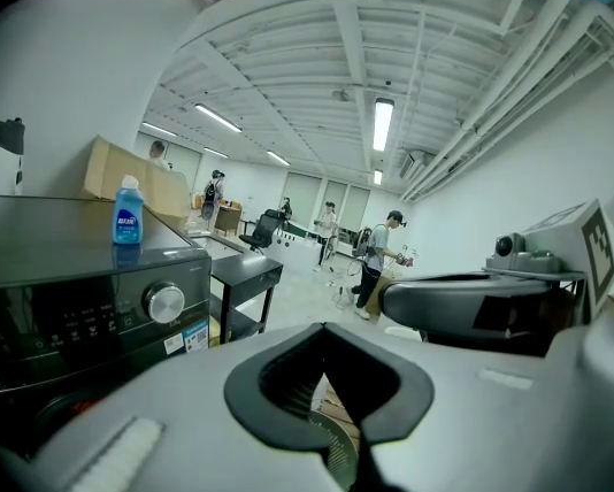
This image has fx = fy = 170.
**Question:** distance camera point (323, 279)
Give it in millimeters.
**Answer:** 3261

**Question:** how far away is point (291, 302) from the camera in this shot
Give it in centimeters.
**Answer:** 223.6

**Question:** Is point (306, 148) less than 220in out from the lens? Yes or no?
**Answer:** yes

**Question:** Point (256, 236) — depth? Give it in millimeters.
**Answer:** 3202

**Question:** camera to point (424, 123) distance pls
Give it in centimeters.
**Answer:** 163.0

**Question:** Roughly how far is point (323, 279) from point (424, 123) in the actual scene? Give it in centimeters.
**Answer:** 299.4

